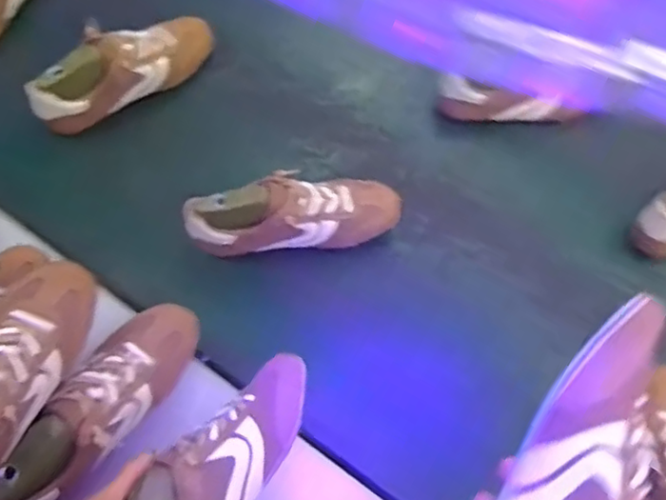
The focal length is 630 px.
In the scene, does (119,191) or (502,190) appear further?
(119,191)

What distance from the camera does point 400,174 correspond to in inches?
31.88

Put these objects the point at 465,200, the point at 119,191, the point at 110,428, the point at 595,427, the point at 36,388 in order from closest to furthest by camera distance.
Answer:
the point at 595,427 < the point at 36,388 < the point at 110,428 < the point at 465,200 < the point at 119,191

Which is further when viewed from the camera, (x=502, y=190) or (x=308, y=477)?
(x=502, y=190)

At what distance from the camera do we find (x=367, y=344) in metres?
0.690

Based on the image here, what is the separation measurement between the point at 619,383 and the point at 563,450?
0.053 m

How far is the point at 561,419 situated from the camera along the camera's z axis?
0.386 meters

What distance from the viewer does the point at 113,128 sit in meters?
0.856

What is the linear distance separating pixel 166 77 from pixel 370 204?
331 millimetres

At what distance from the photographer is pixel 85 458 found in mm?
545

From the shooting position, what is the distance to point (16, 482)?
0.516 m

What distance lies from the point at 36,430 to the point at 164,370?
0.120m

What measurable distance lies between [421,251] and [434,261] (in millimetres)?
20

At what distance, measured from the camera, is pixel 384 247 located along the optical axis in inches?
29.61

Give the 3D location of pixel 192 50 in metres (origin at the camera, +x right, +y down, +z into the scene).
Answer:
(-0.184, -0.260, 0.852)

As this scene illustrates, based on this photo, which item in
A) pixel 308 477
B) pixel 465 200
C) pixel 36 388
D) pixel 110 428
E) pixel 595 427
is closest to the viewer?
pixel 595 427

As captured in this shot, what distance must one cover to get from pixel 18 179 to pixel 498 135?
2.168 ft

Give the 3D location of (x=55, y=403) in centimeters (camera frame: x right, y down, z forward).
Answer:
(-23.7, 13.2, 54.1)

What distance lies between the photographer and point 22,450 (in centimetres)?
52.8

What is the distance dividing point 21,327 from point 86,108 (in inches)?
14.70

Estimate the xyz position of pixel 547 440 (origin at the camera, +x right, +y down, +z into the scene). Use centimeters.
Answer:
(13.5, 11.9, 38.7)

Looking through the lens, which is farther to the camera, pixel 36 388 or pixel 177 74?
pixel 177 74

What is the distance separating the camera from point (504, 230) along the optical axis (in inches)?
29.74
